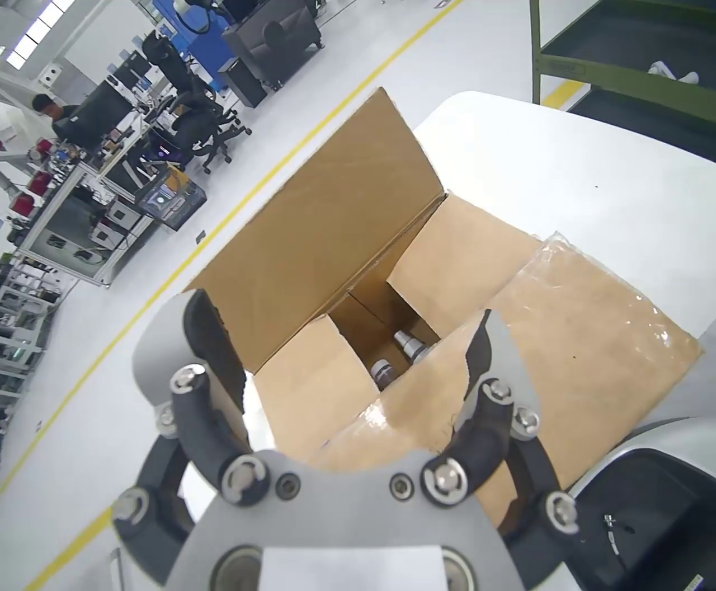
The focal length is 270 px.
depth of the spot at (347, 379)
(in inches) 10.0
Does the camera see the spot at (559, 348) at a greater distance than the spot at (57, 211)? No
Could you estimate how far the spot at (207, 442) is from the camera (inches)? 2.6
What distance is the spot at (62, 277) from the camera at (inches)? 153.9
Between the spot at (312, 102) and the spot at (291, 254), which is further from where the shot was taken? spot at (312, 102)
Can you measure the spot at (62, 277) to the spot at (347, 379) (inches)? 228.5
